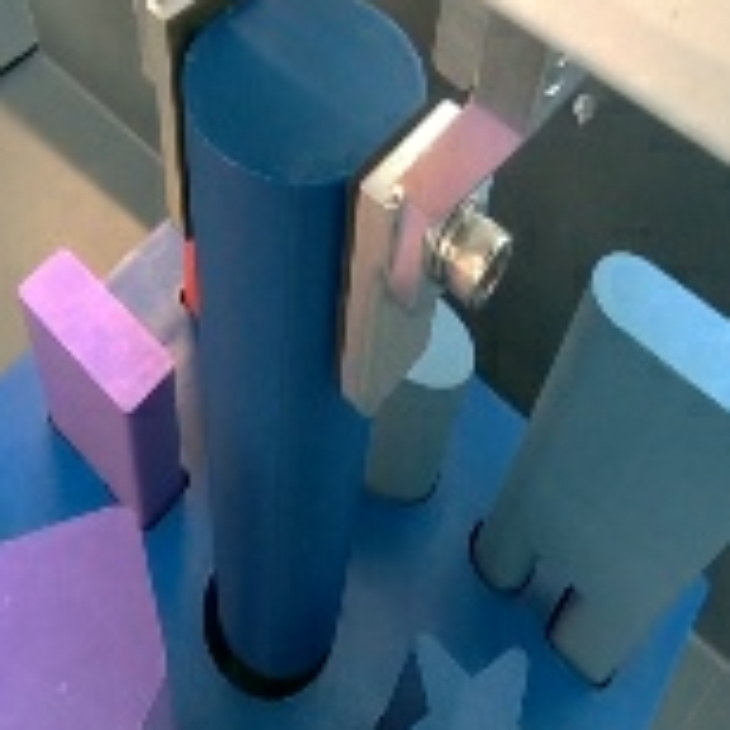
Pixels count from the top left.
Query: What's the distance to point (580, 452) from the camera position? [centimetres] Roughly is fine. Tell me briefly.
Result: Relative to the camera, point (580, 452) sits at a depth of 21 centimetres.
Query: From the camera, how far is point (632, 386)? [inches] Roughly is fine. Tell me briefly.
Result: Point (632, 386) appears at a camera distance of 7 inches.
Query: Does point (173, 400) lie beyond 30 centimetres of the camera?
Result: No.
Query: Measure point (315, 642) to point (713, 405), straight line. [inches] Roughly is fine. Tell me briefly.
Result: A string stretched from point (315, 642) to point (713, 405) would measure 4 inches.
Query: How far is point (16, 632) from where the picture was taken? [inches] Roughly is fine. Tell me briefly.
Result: The z-distance from the camera to point (16, 632) is 5 inches.
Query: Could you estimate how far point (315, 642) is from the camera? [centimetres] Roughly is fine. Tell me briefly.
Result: Point (315, 642) is at a depth of 22 centimetres.
